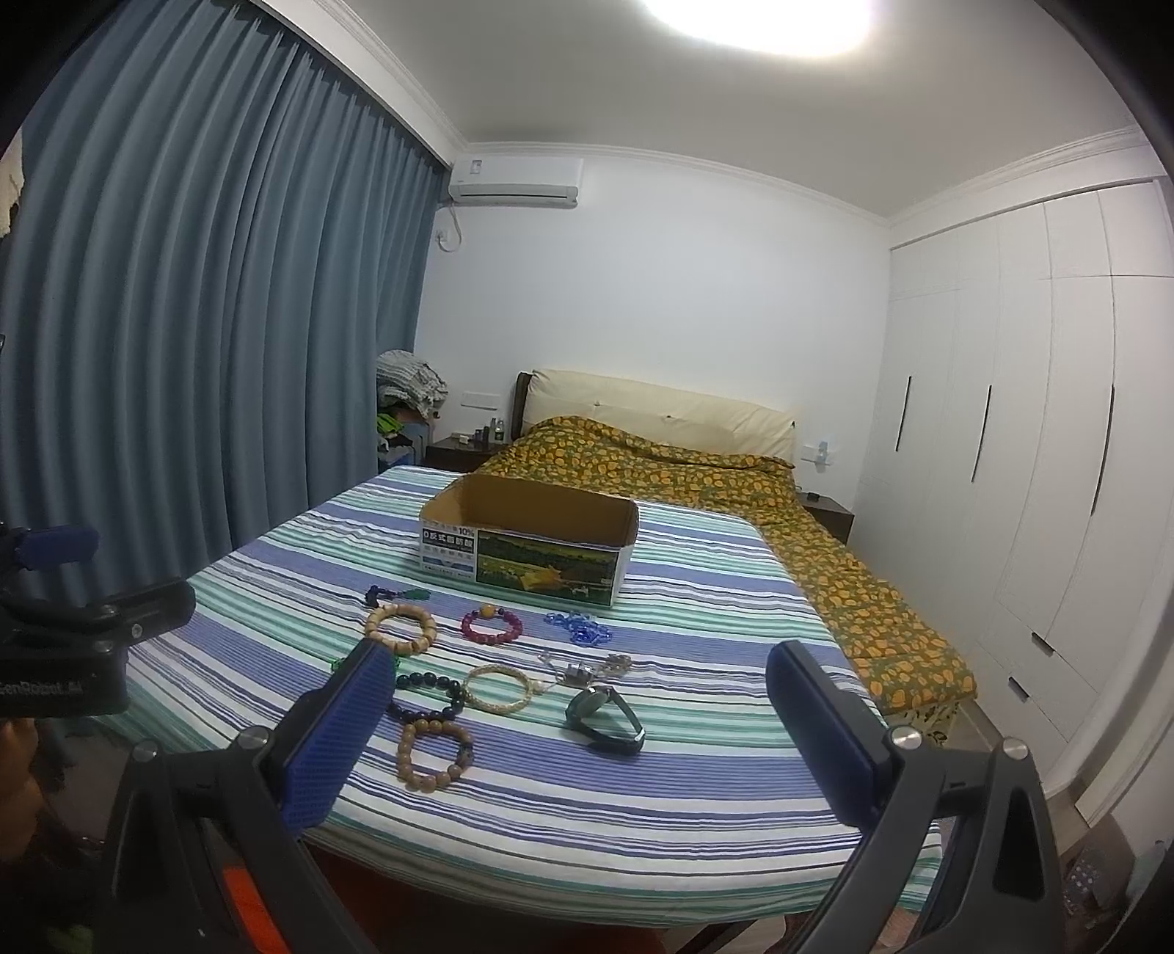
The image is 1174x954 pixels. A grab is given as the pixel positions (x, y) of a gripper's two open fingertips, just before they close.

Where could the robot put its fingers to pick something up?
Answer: [[570, 746], [642, 707]]

